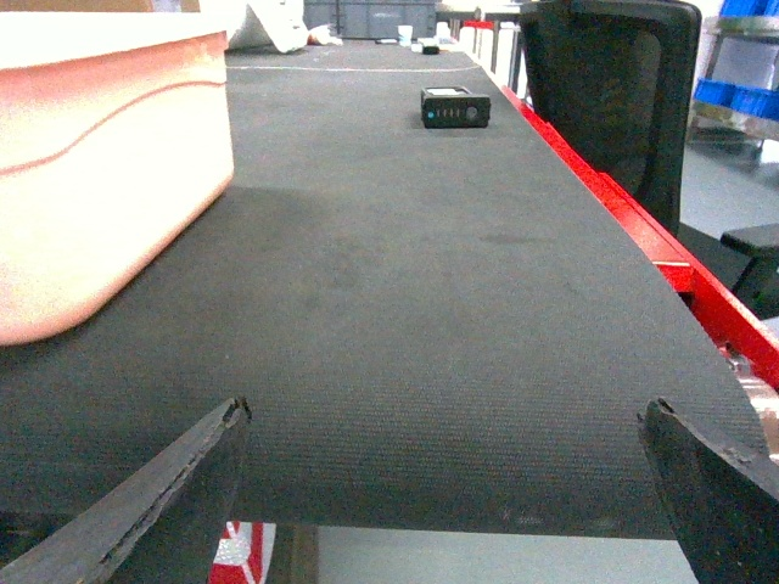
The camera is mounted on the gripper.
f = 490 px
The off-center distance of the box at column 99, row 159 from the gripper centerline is 16.9 cm left.
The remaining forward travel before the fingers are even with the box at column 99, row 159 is 18.1 cm.
